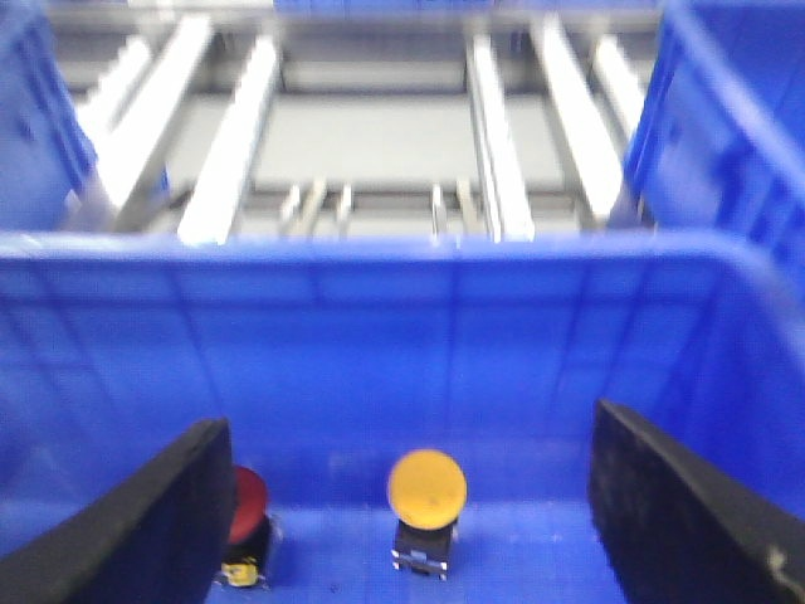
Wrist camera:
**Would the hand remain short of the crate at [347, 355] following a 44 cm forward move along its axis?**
No

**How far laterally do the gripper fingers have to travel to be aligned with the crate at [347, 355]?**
Should be 3.3 cm left.

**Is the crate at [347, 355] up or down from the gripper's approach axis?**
Move the gripper down.

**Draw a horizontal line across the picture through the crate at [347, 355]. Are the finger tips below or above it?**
In the picture, the finger tips are below the crate at [347, 355].

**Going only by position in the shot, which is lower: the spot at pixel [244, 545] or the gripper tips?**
In the shot, the spot at pixel [244, 545] appears lower than the gripper tips.

